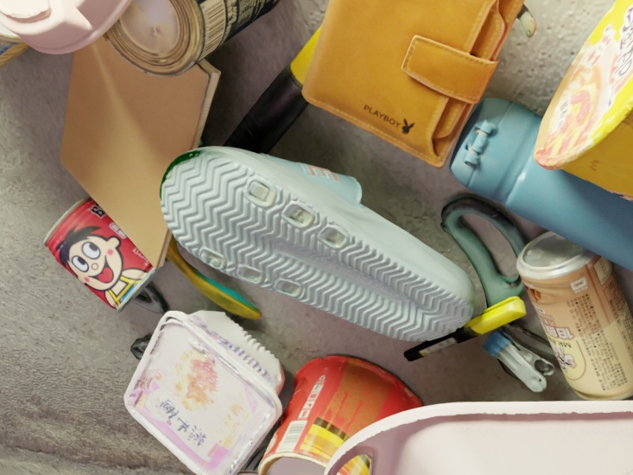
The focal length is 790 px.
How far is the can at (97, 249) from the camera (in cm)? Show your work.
Edge pixels: (64, 212), (160, 313)
Actual size ≈ 12.7 cm
Apparent size = √((160 − 64)² + (313 − 212)²) = 139 px
Distance from the camera = focal length × actual size ÷ apparent size = 790 × 12.7 ÷ 139 = 72.2 cm
